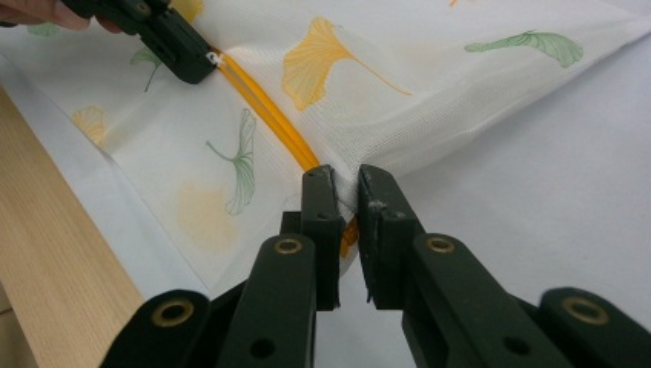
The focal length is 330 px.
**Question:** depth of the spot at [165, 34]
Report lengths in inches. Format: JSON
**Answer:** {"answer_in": 7.4}

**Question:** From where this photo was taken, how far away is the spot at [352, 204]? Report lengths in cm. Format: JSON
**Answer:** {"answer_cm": 10.9}

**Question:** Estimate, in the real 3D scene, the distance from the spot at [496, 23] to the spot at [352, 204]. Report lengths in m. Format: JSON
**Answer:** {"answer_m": 0.176}

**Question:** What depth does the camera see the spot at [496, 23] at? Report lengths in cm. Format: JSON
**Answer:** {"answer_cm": 20.7}

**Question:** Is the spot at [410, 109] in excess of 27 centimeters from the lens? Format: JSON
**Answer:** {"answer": false}

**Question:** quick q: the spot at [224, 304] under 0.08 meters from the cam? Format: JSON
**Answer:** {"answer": true}

